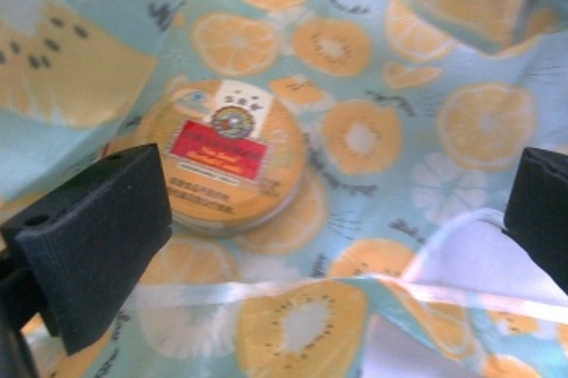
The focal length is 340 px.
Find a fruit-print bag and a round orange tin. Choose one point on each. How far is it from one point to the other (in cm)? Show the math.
Fruit-print bag: at (390, 134), depth: about 18.5 cm
Round orange tin: at (224, 161), depth: about 14.3 cm
Difference in the image plane: about 8.1 cm
Depth difference = 18.5 - 14.3 = 4.2 cm
Straight-line distance = sqrt(difference in the image plane^2 + depth difference^2) = sqrt(8.1^2 + 4.2^2) = 9.1 cm
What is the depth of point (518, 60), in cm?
18.7
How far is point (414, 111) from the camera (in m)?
0.192
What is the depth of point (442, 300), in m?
0.158
